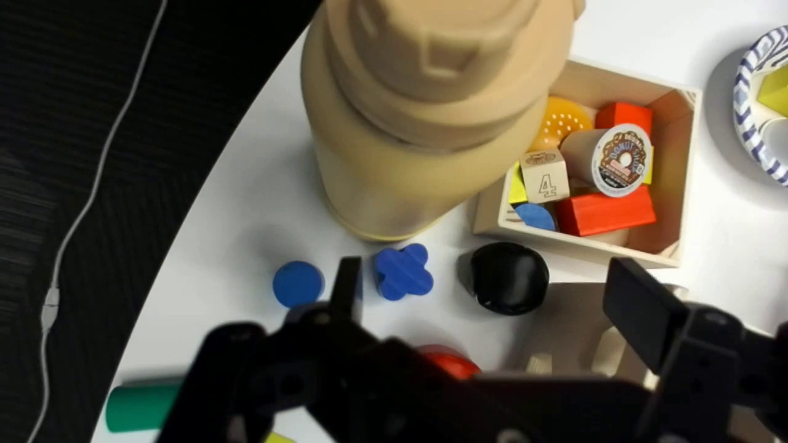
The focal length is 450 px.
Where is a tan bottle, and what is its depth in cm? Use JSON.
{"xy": [431, 71], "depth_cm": 10.0}
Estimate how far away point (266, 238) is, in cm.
33.9
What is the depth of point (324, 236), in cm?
34.4
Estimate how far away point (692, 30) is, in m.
0.405
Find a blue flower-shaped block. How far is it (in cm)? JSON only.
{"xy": [403, 277], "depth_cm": 30.7}
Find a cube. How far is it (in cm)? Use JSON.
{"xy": [543, 165], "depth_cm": 32.6}
